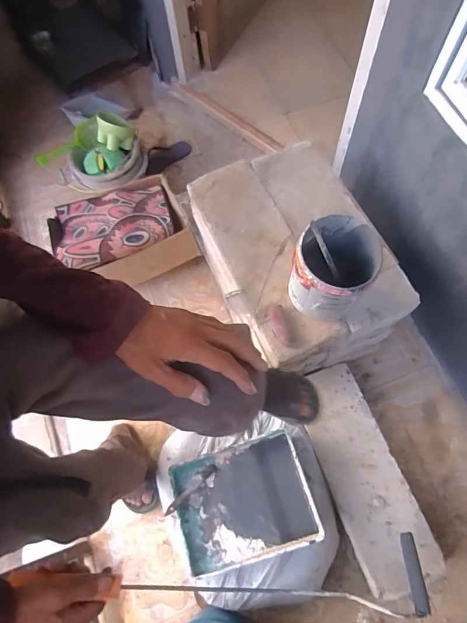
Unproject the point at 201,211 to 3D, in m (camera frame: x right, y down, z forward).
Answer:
(-0.095, -0.292, 1.105)

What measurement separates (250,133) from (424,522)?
5.218ft

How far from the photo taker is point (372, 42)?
108.7 cm

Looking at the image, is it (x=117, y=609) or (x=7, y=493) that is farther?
(x=117, y=609)

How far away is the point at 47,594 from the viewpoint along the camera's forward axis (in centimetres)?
43.6

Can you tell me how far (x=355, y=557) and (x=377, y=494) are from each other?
19.0cm

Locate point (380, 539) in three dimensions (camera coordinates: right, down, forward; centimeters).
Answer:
(39.4, 61.0, 101.4)

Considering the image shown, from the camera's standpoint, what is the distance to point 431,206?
108.2 centimetres

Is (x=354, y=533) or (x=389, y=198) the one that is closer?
(x=354, y=533)

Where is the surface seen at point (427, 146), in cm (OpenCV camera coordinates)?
(52.0, -44.1, 101.6)

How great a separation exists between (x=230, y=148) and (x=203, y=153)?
12.7cm

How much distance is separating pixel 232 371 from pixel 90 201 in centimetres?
118.5

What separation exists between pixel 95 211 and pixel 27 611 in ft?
3.816

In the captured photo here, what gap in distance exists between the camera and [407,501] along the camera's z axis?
1.040 metres

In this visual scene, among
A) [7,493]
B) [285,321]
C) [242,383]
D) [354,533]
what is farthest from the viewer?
[354,533]

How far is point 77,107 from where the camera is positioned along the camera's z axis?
1.706 m

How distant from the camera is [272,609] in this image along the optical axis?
3.433 ft

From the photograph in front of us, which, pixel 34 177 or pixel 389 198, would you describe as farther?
pixel 34 177

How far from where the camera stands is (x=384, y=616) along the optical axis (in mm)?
1022

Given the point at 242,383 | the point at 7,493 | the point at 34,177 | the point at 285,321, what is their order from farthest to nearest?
1. the point at 34,177
2. the point at 285,321
3. the point at 7,493
4. the point at 242,383

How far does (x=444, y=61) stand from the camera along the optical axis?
2.933 feet

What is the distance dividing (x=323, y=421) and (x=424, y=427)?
35.0 centimetres

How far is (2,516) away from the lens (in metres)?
0.529
